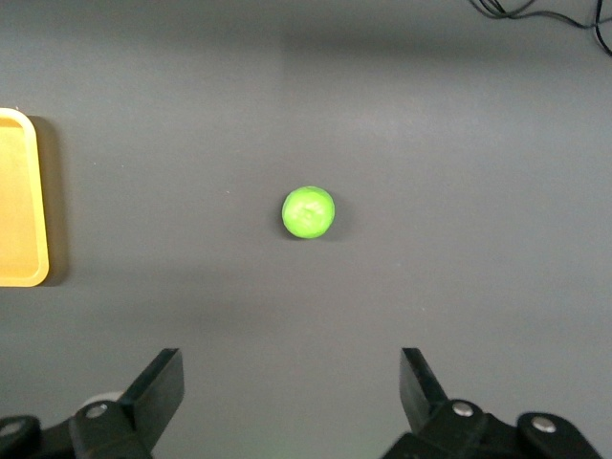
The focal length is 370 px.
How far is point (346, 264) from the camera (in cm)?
59.0
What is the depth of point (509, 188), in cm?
57.0
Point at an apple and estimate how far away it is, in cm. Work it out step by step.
Position in the image: (308, 210)
Edge pixels: (281, 212), (335, 212)
Span in pixels = 335 - 281 = 54 px
Physical span ≈ 7.5 cm
Distance from the camera = focal length × physical span / span in pixels = 370 × 7.5 / 54 = 51.4 cm
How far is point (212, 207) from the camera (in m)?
0.574
